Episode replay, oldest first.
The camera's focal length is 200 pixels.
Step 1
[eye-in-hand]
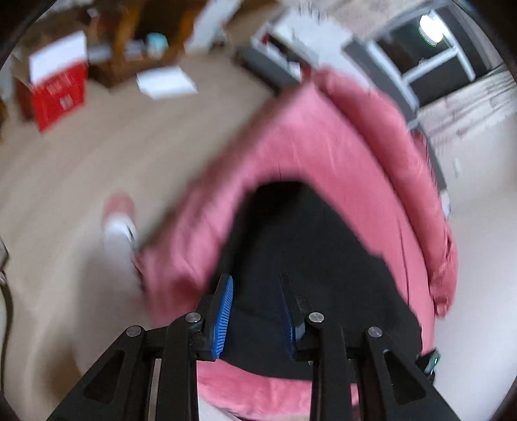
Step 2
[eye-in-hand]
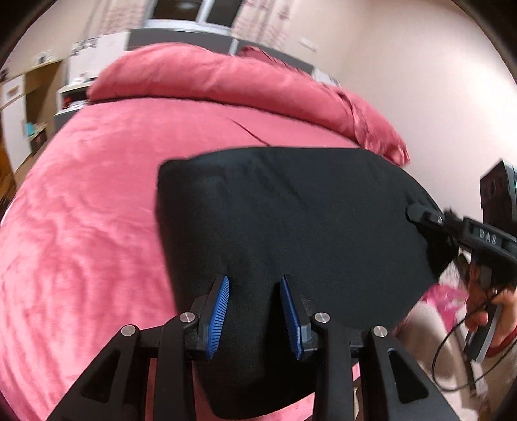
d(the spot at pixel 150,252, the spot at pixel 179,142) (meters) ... 0.25
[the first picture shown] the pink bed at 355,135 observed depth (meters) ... 0.62
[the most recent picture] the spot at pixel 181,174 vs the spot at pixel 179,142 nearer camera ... spot at pixel 181,174
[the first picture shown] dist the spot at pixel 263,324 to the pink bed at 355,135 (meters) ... 0.72
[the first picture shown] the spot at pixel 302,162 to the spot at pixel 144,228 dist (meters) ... 0.53
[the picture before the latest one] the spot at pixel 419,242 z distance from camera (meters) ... 0.77
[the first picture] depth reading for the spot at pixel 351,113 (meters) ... 0.58
